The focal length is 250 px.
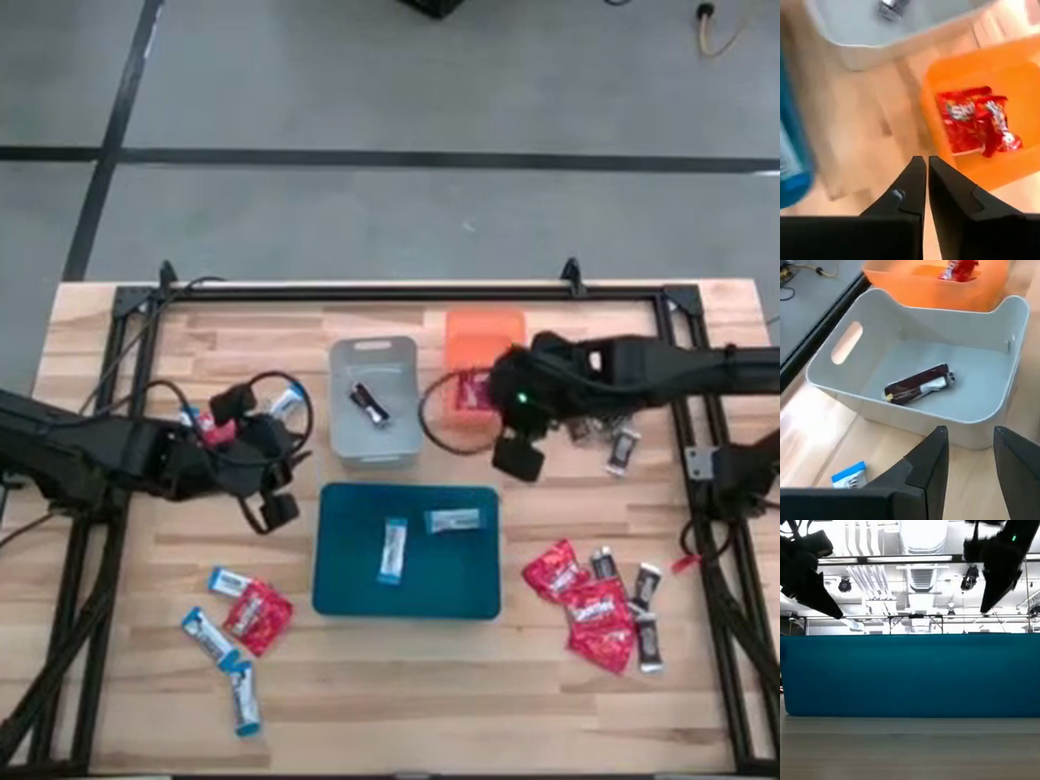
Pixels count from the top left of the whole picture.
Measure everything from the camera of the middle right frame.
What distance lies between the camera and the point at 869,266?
0.373m

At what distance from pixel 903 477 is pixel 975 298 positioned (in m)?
0.276

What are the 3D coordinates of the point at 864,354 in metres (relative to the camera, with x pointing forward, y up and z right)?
(0.318, 0.043, -0.054)

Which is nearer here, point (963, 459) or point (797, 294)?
point (963, 459)

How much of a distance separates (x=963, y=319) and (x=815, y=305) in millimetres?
2206

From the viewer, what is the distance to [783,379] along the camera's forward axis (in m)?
0.379

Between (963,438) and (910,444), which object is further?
(910,444)

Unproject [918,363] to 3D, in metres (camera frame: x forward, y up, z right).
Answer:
(0.319, 0.033, 0.012)

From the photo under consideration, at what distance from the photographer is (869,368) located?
0.327 meters

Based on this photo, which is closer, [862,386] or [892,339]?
[862,386]

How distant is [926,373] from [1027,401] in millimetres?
116

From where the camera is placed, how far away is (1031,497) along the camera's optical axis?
0.064 m

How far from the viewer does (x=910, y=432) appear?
275 mm

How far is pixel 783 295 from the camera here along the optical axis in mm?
2484

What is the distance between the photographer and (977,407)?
0.258 m

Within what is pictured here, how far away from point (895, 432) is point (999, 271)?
24.4 cm

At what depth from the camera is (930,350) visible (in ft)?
1.061
